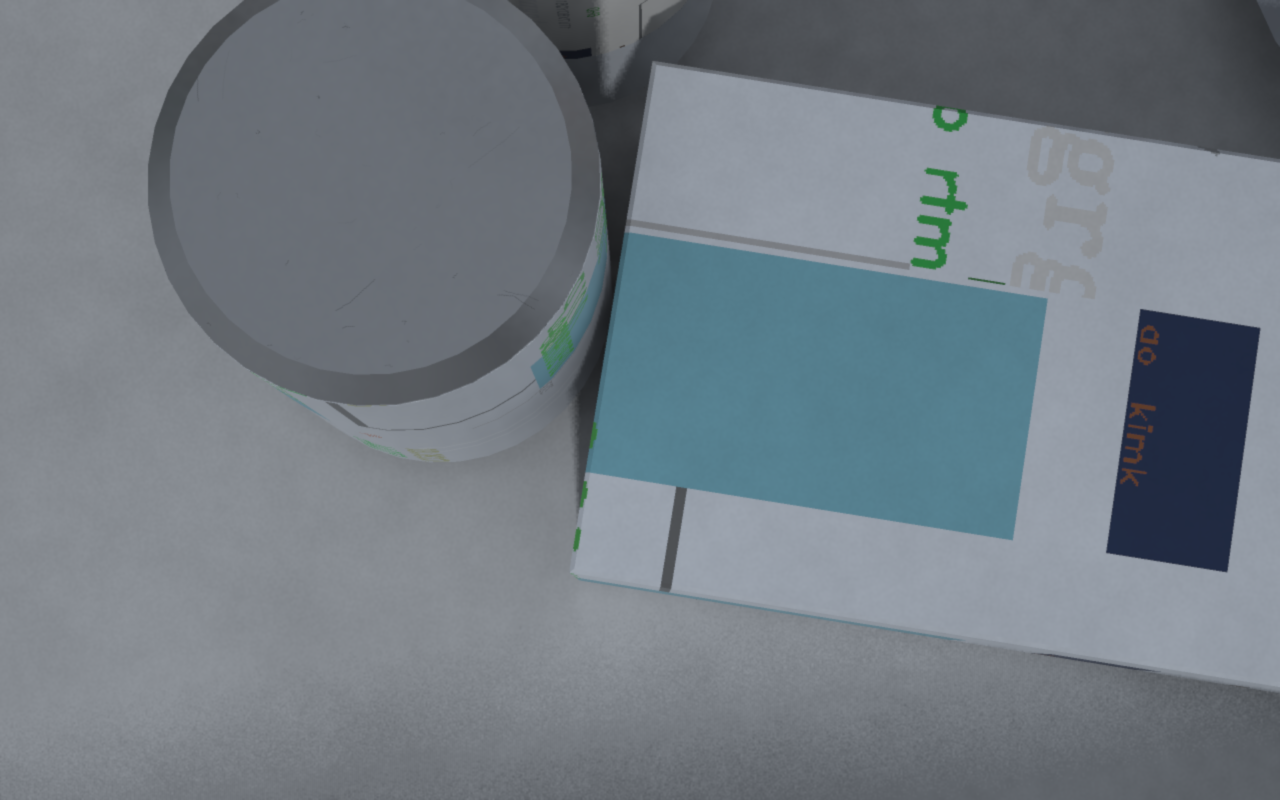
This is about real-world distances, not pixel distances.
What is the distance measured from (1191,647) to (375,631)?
156 millimetres

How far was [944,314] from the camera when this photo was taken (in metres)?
0.390

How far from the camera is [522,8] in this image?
38.6 cm

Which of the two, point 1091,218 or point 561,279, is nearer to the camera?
point 561,279

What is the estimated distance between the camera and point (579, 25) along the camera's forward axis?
396 mm

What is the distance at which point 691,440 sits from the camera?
0.388 metres

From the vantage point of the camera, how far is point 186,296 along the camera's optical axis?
0.335m

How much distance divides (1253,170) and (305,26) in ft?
0.535

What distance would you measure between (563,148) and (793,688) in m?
0.151

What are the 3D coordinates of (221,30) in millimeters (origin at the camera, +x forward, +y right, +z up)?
(338, -61, 54)

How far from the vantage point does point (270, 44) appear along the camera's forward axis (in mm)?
336

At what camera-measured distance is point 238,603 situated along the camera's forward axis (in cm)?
44.9

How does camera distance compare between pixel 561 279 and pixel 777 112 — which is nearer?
pixel 561 279

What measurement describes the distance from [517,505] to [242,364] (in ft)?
0.405

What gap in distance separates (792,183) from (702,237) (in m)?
0.018

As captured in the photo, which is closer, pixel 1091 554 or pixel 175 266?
pixel 175 266

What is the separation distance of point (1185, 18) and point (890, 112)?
0.097m

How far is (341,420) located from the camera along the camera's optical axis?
37.3 cm

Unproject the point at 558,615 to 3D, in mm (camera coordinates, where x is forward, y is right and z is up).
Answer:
(449, -16, -42)

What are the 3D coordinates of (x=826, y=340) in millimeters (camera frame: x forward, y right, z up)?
(390, 31, 10)

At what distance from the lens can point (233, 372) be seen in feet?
1.488
